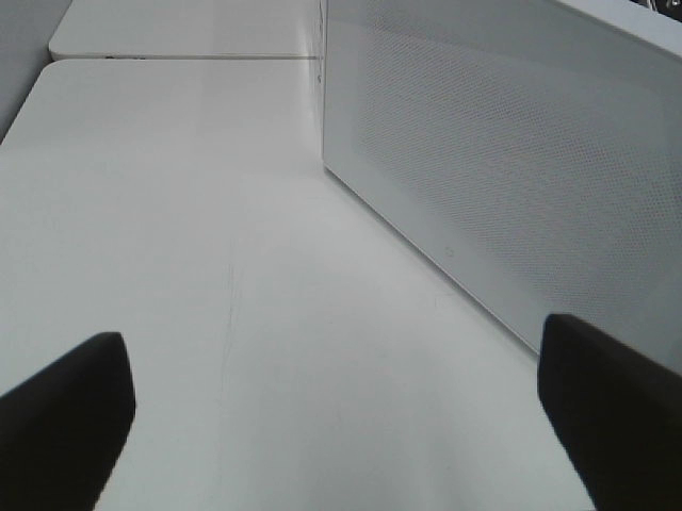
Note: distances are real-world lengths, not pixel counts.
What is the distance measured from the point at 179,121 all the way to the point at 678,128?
49.4 centimetres

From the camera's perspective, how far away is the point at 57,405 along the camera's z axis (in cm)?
9.1

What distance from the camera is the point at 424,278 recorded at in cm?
45.6

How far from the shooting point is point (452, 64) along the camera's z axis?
0.346 meters

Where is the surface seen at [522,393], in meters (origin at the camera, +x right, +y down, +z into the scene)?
(0.134, 0.118, 0.387)

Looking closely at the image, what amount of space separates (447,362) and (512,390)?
4.9 centimetres

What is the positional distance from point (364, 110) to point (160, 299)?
23.3cm

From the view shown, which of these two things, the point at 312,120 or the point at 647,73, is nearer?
the point at 647,73

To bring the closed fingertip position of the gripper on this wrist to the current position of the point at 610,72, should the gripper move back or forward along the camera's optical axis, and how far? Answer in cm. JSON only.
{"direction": "forward", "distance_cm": 14.5}

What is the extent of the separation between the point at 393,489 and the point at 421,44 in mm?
295

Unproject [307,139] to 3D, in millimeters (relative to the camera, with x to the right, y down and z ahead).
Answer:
(-35, -102, 583)

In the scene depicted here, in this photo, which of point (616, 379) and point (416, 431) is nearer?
point (616, 379)

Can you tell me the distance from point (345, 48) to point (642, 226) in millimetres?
259

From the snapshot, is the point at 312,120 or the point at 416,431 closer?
the point at 416,431

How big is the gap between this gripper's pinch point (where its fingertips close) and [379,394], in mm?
279

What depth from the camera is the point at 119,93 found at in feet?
2.088

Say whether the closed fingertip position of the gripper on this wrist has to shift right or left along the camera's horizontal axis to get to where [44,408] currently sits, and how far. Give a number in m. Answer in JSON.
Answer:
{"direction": "left", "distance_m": 0.049}

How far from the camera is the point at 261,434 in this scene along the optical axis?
1.190 feet

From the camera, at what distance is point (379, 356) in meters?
0.405

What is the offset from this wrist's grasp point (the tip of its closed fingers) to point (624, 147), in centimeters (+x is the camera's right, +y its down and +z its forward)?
(14.9, -7.6, 15.5)

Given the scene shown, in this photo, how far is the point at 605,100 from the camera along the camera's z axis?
274mm

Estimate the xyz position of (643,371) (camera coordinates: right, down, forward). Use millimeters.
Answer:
(53, 24, 92)

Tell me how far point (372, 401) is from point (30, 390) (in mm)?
314

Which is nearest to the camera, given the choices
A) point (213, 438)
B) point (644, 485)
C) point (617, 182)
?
point (644, 485)

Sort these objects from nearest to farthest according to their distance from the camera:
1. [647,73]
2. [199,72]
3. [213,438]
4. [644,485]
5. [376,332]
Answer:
[644,485] < [647,73] < [213,438] < [376,332] < [199,72]

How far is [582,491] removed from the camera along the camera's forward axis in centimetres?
34.2

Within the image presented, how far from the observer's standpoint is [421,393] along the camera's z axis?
385 mm
